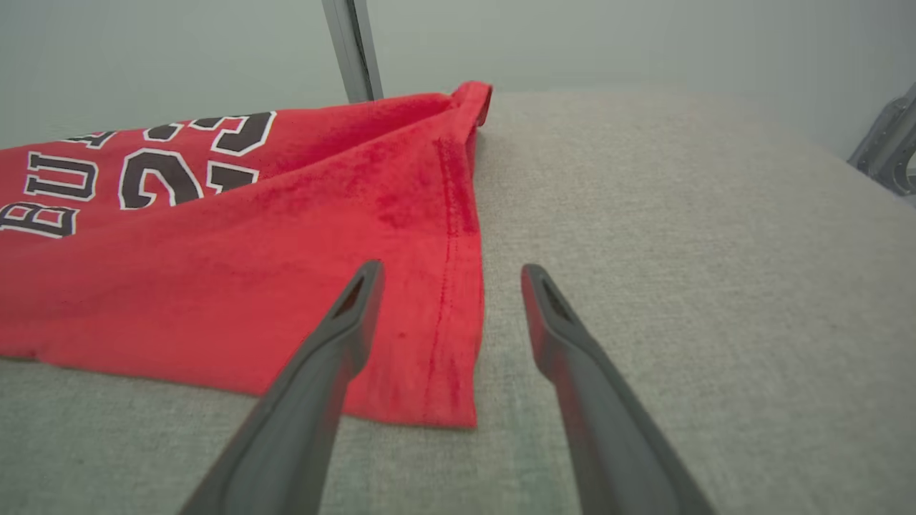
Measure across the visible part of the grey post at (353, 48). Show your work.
True size ≈ 6.5 cm
Endpoints: (335, 52), (374, 45)
Apparent size = √((374 - 335)² + (52 - 45)²) = 40 px
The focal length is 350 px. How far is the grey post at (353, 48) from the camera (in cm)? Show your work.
Depth = focal length · true size / apparent size = 350 · 6.5 / 40 = 56.9 cm
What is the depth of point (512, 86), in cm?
60.4
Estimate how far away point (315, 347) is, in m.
0.07
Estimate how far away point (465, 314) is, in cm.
14.3
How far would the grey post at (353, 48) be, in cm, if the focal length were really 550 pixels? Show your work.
Depth = focal length · true size / apparent size = 550 · 6.5 / 40 = 89.4 cm
